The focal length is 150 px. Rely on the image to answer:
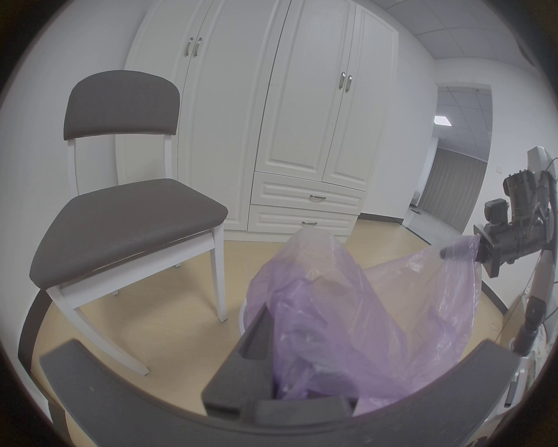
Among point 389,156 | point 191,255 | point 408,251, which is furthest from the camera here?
point 389,156

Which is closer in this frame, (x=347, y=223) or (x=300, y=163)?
(x=300, y=163)

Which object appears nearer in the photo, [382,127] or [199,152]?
[199,152]

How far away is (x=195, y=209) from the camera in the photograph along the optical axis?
27.3 centimetres

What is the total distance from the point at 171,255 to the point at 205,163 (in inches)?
23.29

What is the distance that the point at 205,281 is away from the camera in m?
0.617

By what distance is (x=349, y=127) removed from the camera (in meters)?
0.729

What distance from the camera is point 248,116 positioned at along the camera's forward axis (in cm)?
61.3

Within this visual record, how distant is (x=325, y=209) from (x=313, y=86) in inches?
28.31

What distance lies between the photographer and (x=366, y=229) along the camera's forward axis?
155.1 cm

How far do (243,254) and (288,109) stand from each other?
80.6 centimetres

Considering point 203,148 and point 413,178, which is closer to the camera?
point 203,148

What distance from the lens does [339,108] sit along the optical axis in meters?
0.664

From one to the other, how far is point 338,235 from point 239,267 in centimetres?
75.9

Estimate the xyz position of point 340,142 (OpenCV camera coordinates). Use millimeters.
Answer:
(355, -472, 765)

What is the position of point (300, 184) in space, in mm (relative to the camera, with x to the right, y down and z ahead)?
(121, -224, 834)

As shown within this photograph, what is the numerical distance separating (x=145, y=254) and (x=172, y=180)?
325mm

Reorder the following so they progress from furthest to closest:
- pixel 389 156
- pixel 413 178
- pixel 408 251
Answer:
pixel 413 178 > pixel 389 156 > pixel 408 251

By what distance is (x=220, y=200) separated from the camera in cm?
78.4

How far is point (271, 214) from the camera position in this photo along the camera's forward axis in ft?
2.936

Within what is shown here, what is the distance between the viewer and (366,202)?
1.712 metres

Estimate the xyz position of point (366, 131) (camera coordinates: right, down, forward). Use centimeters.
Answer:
(54.2, -57.2, 75.3)

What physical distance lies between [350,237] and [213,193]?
3.844ft
